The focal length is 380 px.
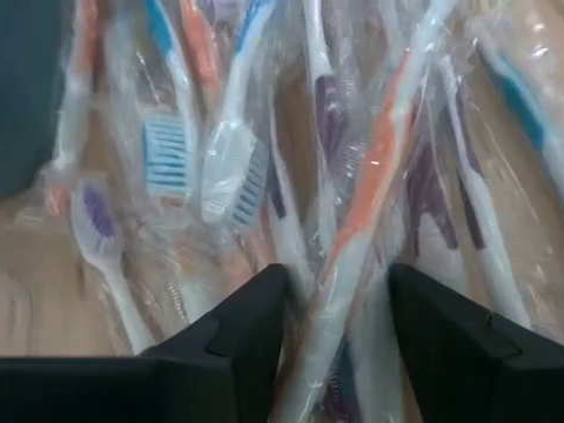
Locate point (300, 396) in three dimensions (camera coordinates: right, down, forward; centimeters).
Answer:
(0.5, 4.7, 9.6)

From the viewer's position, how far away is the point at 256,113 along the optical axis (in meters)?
0.130

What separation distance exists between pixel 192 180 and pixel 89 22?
0.296 ft

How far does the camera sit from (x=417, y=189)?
0.385 ft

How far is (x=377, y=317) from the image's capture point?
104 mm

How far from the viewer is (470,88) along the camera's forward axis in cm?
12.8

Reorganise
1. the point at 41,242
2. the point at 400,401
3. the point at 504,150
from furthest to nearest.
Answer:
1. the point at 41,242
2. the point at 504,150
3. the point at 400,401

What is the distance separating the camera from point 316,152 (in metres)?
0.126

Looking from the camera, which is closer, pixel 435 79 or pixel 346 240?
pixel 346 240

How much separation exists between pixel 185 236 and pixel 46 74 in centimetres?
7.8

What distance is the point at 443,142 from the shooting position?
0.121 metres

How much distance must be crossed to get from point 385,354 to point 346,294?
0.78 inches

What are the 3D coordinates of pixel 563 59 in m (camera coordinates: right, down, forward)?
(0.102, -0.055, 0.130)

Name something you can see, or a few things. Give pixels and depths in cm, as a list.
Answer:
- orange-and-white toothbrush (341, 276): 10.2 cm

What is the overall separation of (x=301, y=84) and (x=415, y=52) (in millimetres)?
40

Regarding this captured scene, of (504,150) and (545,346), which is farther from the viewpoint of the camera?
(504,150)

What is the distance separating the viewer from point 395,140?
112mm

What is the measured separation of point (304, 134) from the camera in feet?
0.427
